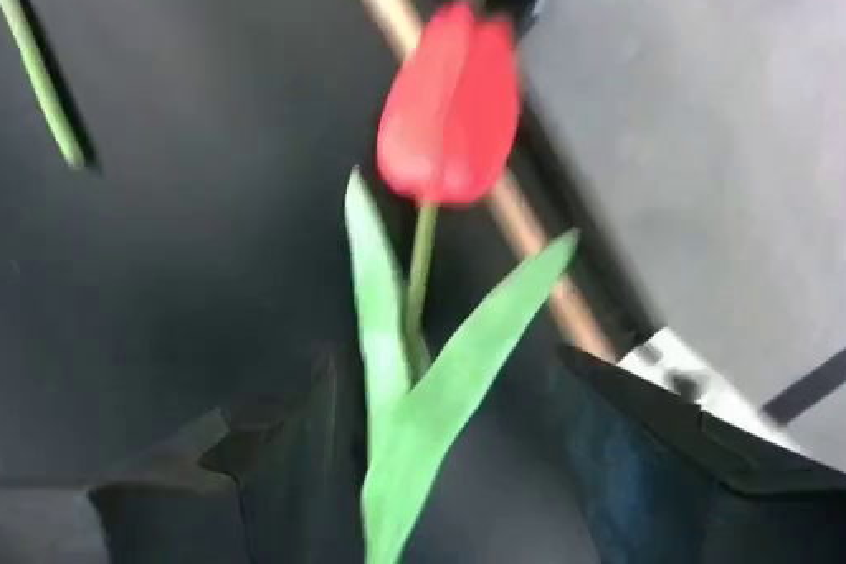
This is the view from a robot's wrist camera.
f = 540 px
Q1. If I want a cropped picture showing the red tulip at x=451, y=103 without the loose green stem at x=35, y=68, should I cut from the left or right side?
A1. left

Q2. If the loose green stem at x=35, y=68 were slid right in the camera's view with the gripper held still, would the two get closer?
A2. yes

